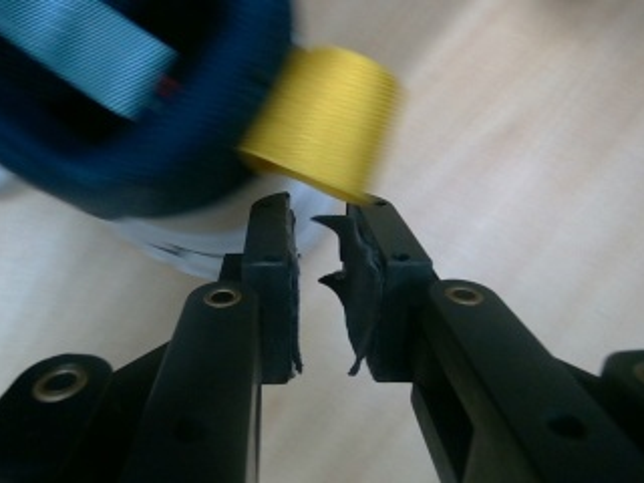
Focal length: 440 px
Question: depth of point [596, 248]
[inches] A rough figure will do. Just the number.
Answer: 7

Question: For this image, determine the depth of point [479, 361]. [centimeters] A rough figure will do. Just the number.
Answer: 6

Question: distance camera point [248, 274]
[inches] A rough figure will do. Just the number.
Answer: 3

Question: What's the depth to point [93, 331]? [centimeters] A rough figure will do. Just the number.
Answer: 15

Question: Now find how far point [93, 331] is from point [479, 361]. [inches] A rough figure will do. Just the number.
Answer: 5

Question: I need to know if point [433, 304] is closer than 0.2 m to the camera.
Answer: yes

